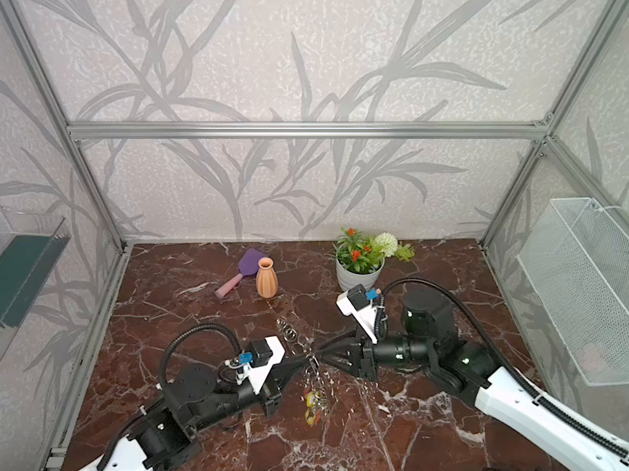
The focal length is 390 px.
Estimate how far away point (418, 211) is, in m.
1.19
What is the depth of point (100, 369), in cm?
95.9
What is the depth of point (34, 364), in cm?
87.4
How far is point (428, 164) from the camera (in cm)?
106.4
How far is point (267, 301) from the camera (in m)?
1.09
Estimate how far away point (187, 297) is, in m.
1.10
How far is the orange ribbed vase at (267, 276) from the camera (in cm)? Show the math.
True span: about 12.6 cm
Endpoints: (267, 254), (267, 298)
Span in the image = 298 - 254 = 44 px
Distance = focal length * true span / span in the image = 390 * 12.6 / 44 = 111.7 cm
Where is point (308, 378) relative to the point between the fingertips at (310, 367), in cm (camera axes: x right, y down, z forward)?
-0.3, 2.3, 1.5
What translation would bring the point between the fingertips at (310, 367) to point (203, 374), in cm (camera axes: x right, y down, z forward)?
-15.3, -1.6, -11.4
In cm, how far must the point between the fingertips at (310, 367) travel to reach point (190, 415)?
21.0
